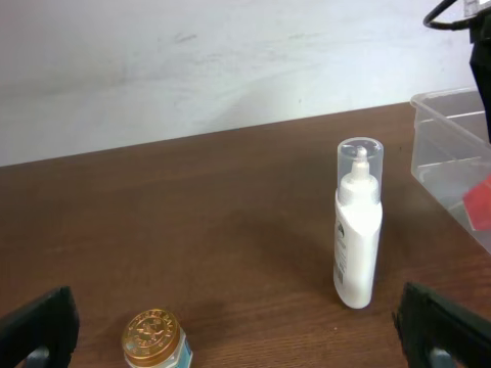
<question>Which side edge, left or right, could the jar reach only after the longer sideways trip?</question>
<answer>right</answer>
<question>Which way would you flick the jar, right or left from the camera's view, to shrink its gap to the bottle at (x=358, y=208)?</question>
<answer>right</answer>
